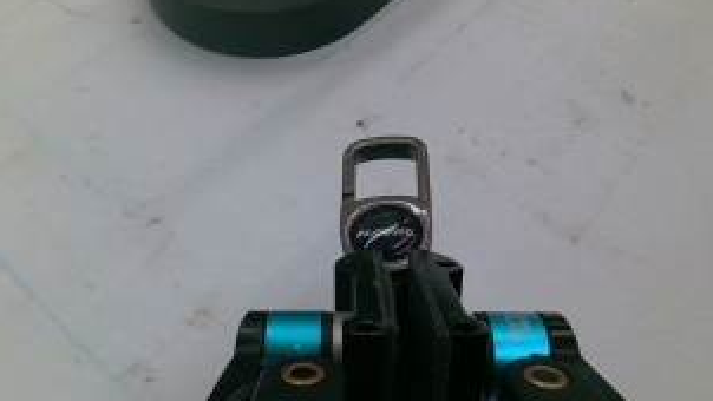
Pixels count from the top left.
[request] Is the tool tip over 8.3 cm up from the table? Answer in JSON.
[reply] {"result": true}
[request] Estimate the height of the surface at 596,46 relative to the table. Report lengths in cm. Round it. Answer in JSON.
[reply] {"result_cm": 0}
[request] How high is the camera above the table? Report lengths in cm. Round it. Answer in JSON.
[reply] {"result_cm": 21}
